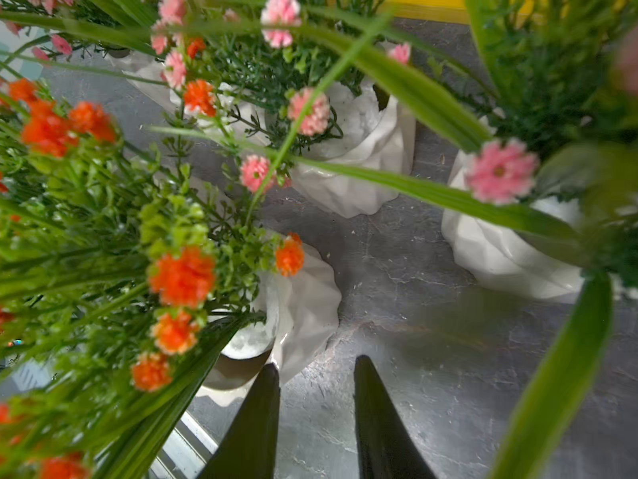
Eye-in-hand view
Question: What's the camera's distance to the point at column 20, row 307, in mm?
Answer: ~67 millimetres.

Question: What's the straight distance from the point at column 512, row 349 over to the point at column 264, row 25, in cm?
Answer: ~19.7 centimetres.

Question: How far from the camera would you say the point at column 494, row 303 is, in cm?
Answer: ~17.1 centimetres.

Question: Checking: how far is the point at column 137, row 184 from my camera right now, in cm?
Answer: ~7.5 centimetres.

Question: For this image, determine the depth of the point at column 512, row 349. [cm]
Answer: ~16.5 centimetres.

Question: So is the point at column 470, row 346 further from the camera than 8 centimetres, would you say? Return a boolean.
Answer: True

